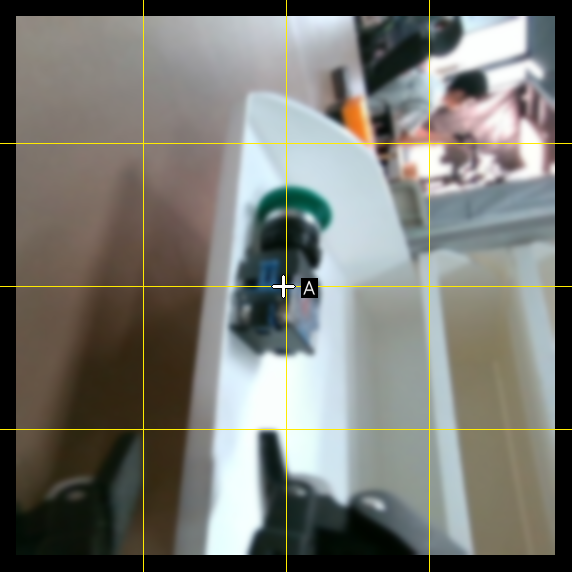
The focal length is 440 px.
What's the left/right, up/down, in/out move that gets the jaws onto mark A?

right by 3.4 cm / up by 6.2 cm / forward by 2.8 cm

